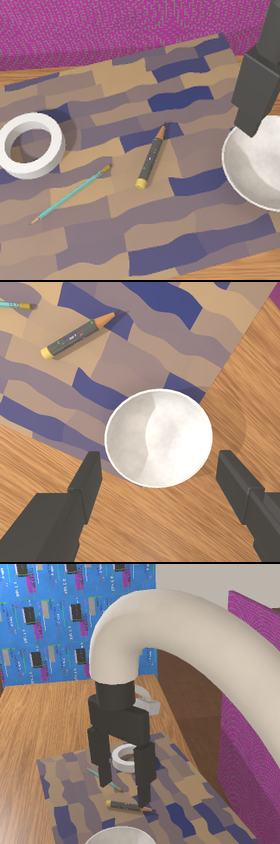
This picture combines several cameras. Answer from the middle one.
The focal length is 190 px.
Input: How far is the bowl near (x=158, y=438) from where the picture was taken?
Output: roughly 12.2 inches
Input: What's nearer the camera in this picture, pixel (x=175, y=310) or pixel (x=12, y=436)?
Output: pixel (x=175, y=310)
Input: Is the marker near (x=76, y=336) less than 5 inches away from where the picture was taken? True or false?
Output: false
Input: Pixel (x=10, y=322) — depth?
Output: roughly 10.3 inches
Input: I need to know which is nearer the camera, pixel (x=220, y=502) or pixel (x=177, y=330).
Output: pixel (x=177, y=330)
Input: Quick check: how far is the marker near (x=76, y=336) from the bowl near (x=158, y=438)?
Output: roughly 7.4 inches
